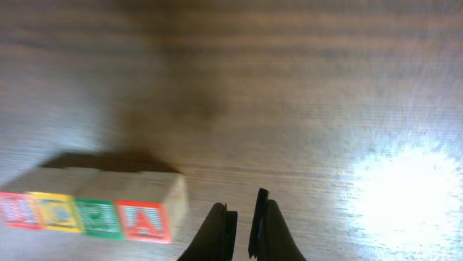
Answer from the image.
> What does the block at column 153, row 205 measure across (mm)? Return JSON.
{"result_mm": 44}
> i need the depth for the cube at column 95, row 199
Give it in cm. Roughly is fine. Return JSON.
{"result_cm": 14}
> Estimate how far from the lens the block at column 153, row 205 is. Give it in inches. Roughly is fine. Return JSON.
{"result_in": 5}
